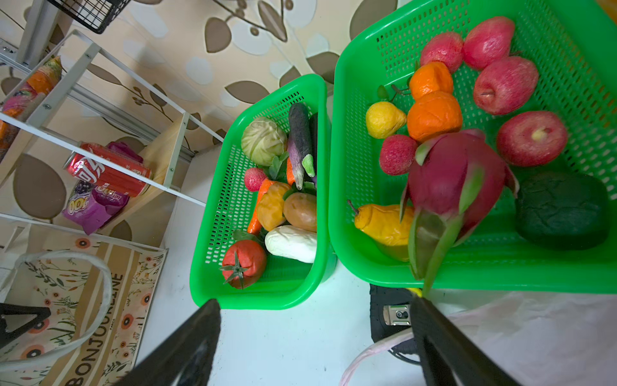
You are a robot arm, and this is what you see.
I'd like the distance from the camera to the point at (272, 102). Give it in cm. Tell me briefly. Looks like 45.4 cm.
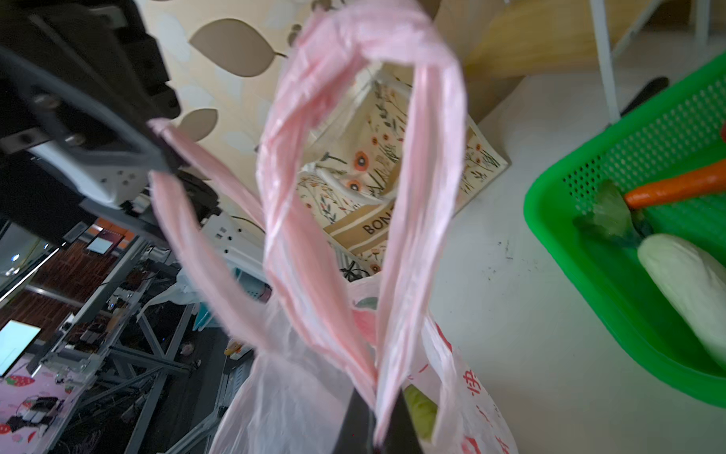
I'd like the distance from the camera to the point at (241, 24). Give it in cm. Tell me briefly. Looks like 53.8 cm.
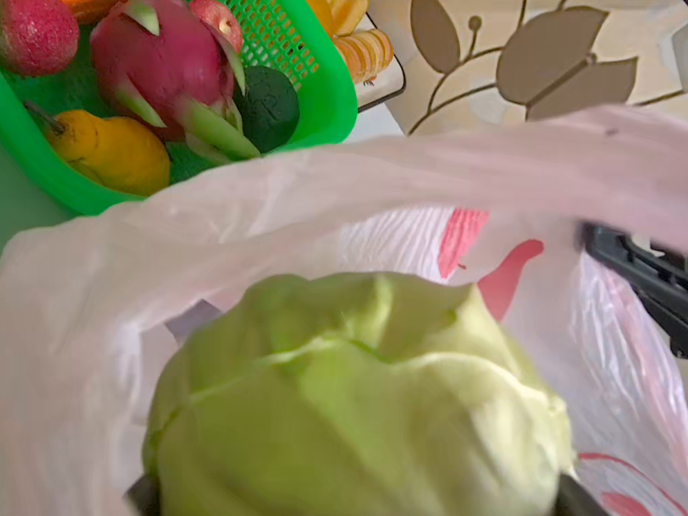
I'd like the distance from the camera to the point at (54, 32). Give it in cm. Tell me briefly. Looks like 29.9 cm.
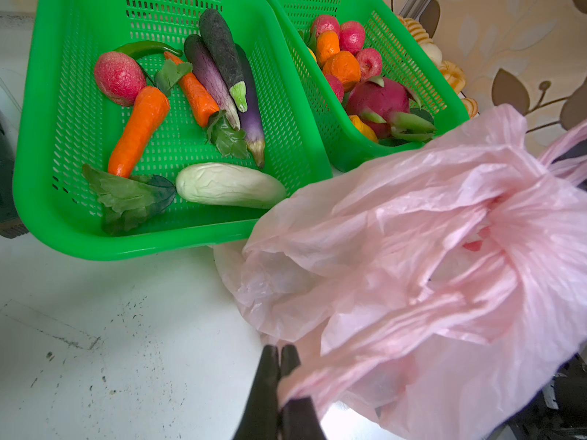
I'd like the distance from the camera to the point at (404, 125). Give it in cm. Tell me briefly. Looks like 34.2 cm.
